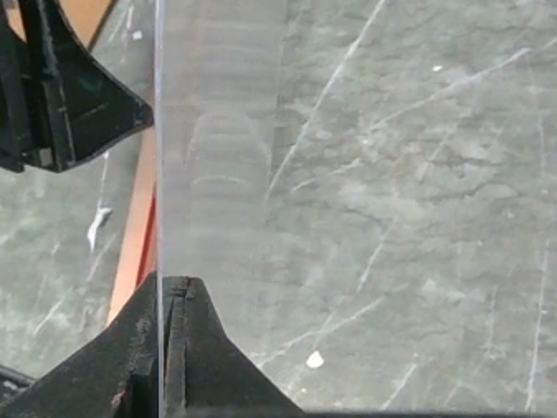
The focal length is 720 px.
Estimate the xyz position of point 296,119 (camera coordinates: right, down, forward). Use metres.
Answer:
(0.010, -0.054, 0.440)

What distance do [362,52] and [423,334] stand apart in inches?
6.50

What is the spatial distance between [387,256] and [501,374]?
85 mm

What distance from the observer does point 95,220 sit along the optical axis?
0.493 meters

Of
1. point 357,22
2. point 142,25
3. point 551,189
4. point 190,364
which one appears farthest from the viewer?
point 142,25

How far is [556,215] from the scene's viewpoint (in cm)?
38.7

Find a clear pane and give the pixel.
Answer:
(223, 52)

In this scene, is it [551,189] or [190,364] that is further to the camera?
[551,189]

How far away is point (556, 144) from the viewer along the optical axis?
387 mm

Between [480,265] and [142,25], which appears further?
[142,25]

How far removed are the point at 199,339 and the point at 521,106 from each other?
331 mm

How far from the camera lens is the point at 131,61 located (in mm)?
483

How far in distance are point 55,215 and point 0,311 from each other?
90 mm

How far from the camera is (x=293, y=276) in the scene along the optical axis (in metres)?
0.439

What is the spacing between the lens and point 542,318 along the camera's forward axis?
0.388 meters

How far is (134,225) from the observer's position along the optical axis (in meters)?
0.479

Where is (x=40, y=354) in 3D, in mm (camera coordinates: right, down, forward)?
(-174, 106, 509)

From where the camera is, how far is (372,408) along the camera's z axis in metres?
0.436
